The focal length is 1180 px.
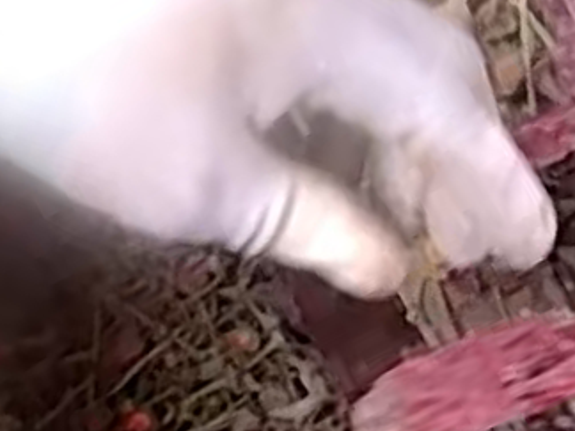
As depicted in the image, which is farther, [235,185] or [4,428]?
[4,428]

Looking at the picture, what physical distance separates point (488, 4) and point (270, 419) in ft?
1.010

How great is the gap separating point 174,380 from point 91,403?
0.049 m

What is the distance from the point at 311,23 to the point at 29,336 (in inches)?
18.42

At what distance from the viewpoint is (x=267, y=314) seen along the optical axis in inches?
27.17

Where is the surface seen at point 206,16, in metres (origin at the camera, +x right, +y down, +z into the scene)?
(-0.018, -0.044, 0.261)

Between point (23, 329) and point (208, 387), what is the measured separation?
0.116m

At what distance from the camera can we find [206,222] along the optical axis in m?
0.272

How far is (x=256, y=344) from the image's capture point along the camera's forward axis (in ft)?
2.215

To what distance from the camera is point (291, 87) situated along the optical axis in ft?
0.852

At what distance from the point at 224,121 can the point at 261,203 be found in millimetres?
22

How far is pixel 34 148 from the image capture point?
27.0 cm

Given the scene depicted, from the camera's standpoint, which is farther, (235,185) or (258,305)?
(258,305)

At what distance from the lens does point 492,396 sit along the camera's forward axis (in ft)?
0.905

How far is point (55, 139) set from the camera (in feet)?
0.881

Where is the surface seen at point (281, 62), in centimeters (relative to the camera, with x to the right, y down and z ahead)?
(-0.1, -3.3, 25.7)

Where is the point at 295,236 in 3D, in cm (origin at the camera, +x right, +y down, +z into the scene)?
(0.2, 0.5, 28.6)

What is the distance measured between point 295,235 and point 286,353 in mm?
398

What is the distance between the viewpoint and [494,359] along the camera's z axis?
0.288 metres

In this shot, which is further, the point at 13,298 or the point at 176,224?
the point at 13,298

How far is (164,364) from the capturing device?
0.667 metres
